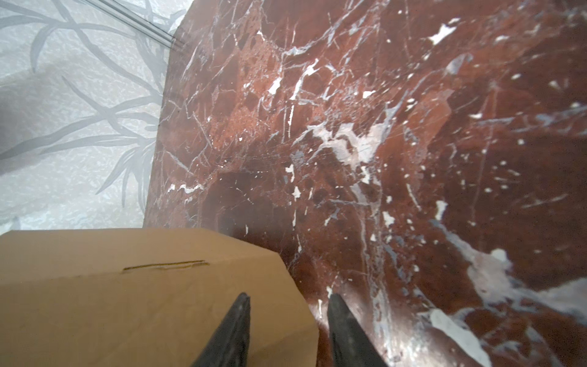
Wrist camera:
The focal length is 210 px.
pixel (x=403, y=20) z distance from camera: 14 centimetres
Euclidean pixel (x=202, y=129)–pixel (x=410, y=123): 34 centimetres
pixel (x=202, y=129) camera distance: 38 centimetres
direct distance pixel (x=339, y=205)–pixel (x=403, y=20): 13 centimetres
pixel (x=410, y=123) z-depth: 13 centimetres
depth order pixel (x=339, y=205) vs pixel (x=117, y=104) - farther: Pixel (x=117, y=104)
closer to camera (pixel (x=205, y=125) vs pixel (x=366, y=312)): Pixel (x=366, y=312)
line length pixel (x=117, y=104) to pixel (x=366, y=312): 82 centimetres
